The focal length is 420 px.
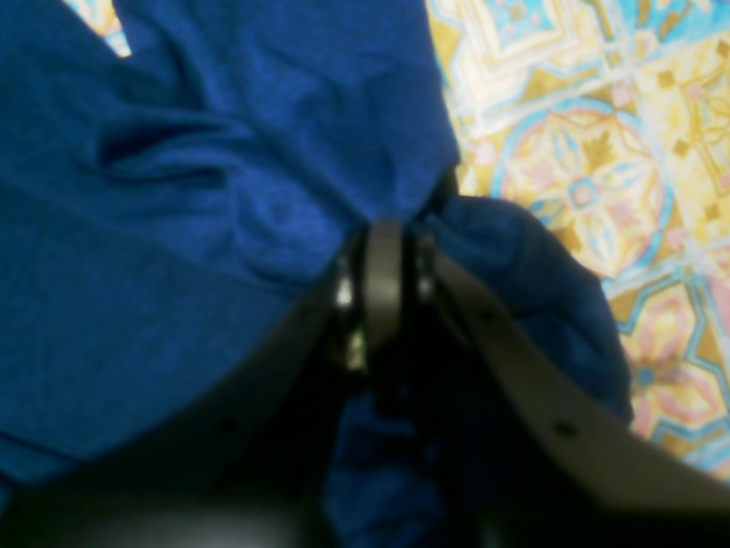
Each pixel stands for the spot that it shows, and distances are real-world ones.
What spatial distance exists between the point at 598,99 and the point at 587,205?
1.98 inches

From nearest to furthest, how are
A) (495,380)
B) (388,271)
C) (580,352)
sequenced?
1. (495,380)
2. (388,271)
3. (580,352)

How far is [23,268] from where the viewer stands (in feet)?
0.56

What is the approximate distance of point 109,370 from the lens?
0.17 m

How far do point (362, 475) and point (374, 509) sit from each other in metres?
0.01

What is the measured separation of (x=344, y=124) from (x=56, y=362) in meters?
0.14

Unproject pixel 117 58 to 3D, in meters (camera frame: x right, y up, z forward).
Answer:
(-0.095, 0.083, 0.168)

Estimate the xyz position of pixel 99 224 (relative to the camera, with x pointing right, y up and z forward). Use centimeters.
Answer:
(-10.2, 1.9, 16.8)

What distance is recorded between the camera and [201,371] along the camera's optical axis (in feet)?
0.56

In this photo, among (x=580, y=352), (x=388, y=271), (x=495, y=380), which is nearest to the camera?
(x=495, y=380)

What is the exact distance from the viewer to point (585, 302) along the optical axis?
0.17m

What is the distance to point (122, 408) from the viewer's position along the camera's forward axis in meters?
0.17

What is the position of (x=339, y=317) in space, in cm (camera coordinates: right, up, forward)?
(-0.5, -0.9, 9.1)

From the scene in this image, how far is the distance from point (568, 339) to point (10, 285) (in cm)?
22.2

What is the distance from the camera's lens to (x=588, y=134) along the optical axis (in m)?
0.19

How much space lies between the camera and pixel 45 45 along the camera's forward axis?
0.17 metres

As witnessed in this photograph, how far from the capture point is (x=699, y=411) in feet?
0.61

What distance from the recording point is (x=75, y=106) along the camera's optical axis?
0.17 metres

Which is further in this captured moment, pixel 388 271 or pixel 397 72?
pixel 397 72

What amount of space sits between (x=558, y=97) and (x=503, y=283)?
0.10m

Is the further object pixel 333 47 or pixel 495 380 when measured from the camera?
pixel 333 47

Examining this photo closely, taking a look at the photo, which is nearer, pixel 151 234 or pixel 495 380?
pixel 495 380
